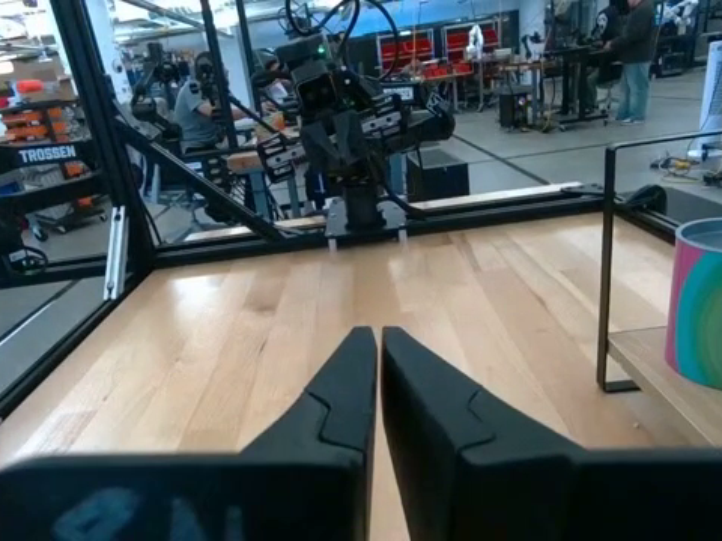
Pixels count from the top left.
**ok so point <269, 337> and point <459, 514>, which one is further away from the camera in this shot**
point <269, 337>

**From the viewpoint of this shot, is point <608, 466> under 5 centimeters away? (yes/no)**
yes

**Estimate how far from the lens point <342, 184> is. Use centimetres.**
74.5 centimeters

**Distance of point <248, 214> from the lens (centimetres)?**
74.6 centimeters

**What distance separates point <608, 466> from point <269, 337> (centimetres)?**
49.3 centimeters

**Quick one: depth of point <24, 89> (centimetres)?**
390.5 centimeters

